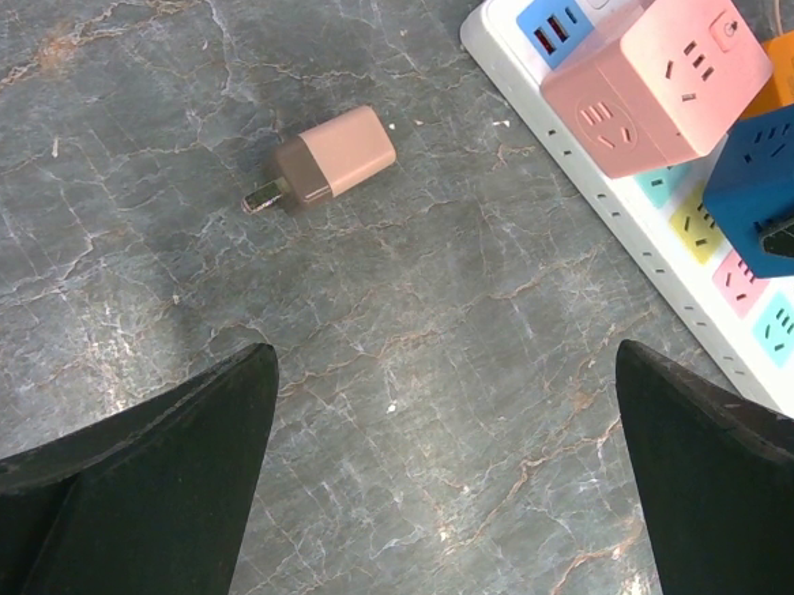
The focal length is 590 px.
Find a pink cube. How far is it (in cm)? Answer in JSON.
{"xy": [648, 93], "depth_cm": 22.4}
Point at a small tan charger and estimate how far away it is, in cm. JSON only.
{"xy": [324, 161], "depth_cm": 22.3}
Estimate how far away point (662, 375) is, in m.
0.117
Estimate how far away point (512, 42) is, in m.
0.265
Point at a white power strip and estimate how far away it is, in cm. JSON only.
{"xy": [776, 334], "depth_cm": 33.3}
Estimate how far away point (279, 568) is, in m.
0.260
